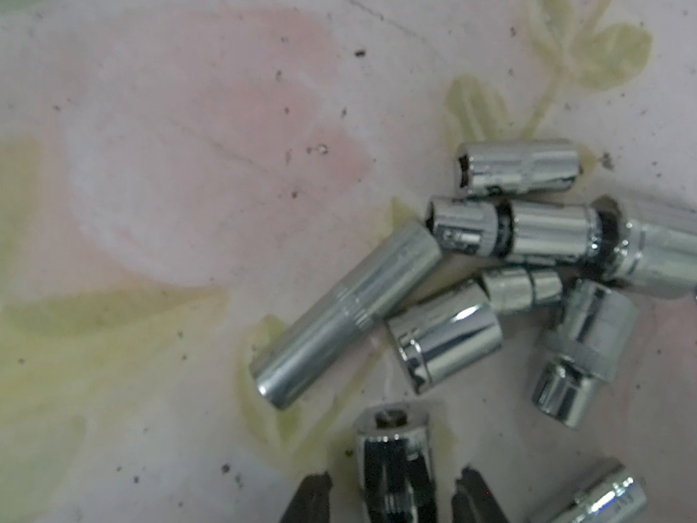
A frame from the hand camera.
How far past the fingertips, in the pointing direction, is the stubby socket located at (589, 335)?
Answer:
21 mm.
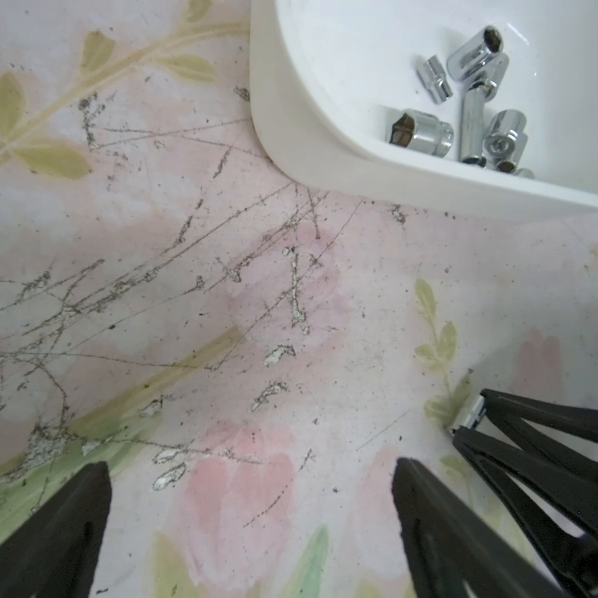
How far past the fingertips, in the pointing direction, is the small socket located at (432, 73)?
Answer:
192 mm.
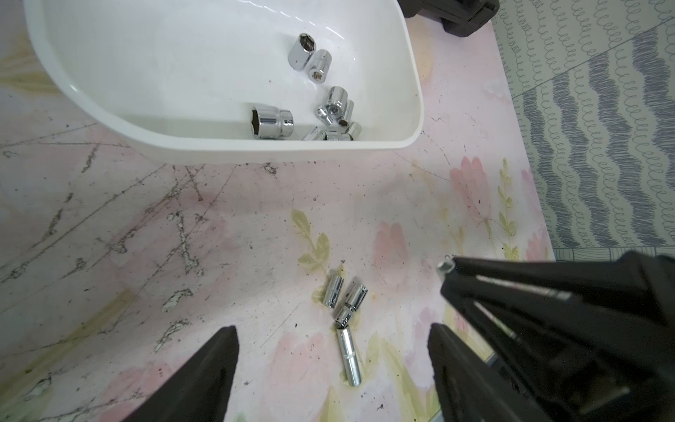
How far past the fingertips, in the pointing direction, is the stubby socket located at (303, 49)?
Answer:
189 mm.
